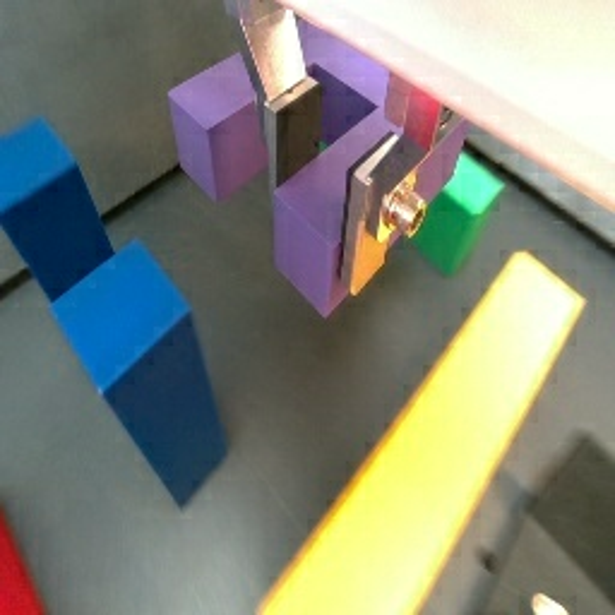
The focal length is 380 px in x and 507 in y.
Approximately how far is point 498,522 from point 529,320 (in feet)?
0.260

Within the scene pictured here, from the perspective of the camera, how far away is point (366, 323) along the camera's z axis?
236 millimetres

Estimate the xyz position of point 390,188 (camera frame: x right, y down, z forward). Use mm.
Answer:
(27, -27, 112)

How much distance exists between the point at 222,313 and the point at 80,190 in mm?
102

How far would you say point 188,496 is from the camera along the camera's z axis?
0.180m

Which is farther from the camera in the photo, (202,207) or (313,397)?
(202,207)

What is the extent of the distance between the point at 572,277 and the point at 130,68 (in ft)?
1.065

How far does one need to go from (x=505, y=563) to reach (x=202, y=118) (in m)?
0.208

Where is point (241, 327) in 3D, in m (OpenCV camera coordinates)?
(-0.036, 0.008, 0.230)

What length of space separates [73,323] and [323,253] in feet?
0.272

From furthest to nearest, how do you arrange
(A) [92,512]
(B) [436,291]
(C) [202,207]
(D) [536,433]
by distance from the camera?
(C) [202,207]
(B) [436,291]
(D) [536,433]
(A) [92,512]

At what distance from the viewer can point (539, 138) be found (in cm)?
6.2

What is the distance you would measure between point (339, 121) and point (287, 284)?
8.3cm

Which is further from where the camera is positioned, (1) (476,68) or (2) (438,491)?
(2) (438,491)

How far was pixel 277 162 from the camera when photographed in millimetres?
145

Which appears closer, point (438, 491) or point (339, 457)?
point (438, 491)

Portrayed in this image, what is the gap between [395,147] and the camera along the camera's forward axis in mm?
116

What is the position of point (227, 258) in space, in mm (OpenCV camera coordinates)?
(-49, -26, 253)

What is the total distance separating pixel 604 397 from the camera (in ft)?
0.726

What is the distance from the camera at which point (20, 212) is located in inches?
5.25

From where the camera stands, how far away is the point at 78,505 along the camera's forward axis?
0.595 feet

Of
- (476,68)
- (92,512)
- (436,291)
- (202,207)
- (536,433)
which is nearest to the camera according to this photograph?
(476,68)

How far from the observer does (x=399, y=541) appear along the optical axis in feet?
0.480
